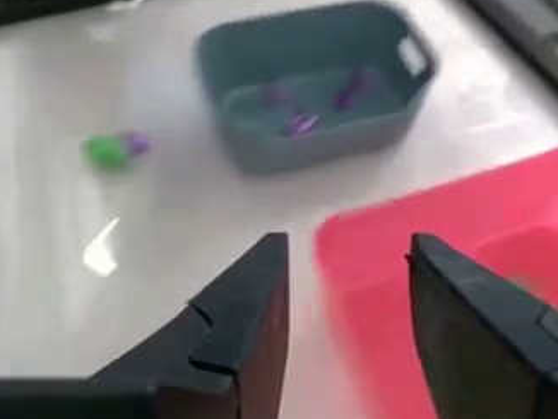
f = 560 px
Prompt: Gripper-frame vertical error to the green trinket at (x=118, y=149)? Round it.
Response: down 7 centimeters

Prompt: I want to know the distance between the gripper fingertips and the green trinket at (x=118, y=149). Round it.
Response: 32 centimeters

